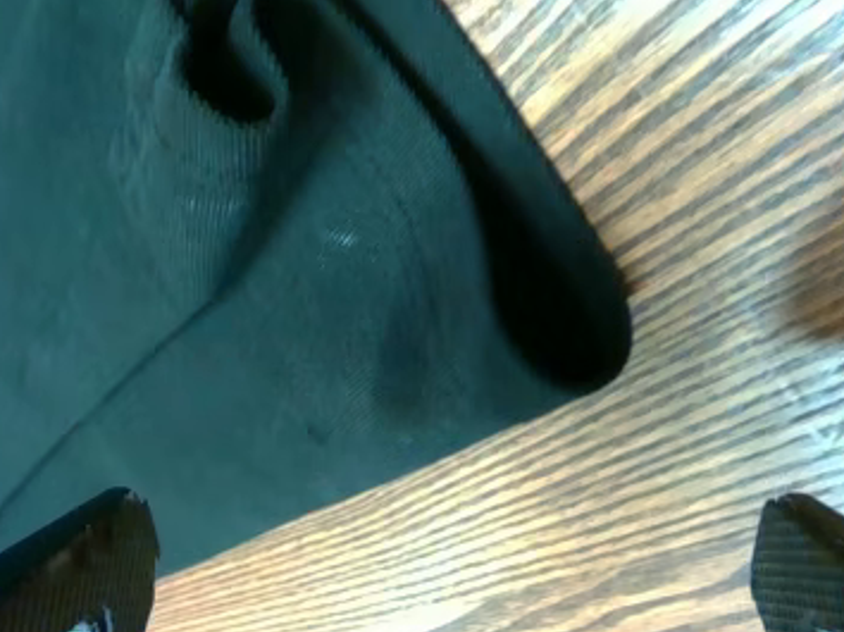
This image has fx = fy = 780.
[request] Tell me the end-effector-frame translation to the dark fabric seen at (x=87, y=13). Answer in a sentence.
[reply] The fingertips need to go 7.3 cm left, 5.1 cm up and 8.5 cm forward.
